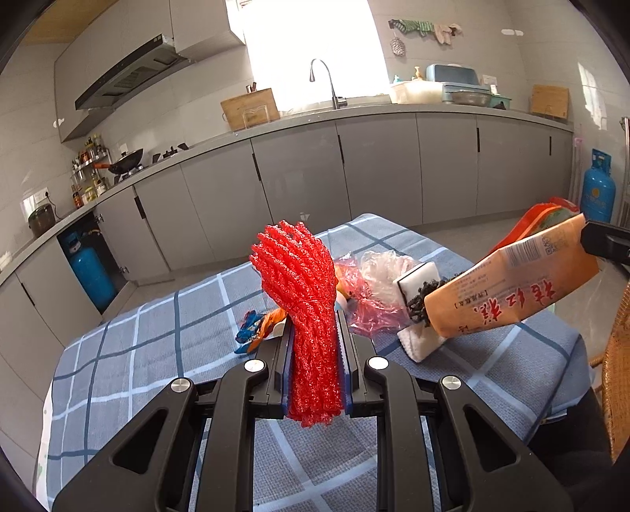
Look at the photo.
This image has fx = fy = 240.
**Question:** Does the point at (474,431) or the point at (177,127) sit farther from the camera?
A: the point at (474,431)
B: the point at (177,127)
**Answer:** B: the point at (177,127)

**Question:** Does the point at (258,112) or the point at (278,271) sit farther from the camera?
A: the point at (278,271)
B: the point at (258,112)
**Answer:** B: the point at (258,112)

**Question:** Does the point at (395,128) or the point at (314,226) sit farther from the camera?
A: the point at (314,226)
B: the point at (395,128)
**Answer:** A: the point at (314,226)

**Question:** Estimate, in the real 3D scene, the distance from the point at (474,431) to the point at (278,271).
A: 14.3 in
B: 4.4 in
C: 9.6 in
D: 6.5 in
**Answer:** B: 4.4 in

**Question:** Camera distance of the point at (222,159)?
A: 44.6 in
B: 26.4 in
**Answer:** A: 44.6 in

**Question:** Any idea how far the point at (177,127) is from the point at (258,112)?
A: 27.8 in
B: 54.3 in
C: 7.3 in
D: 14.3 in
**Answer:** A: 27.8 in

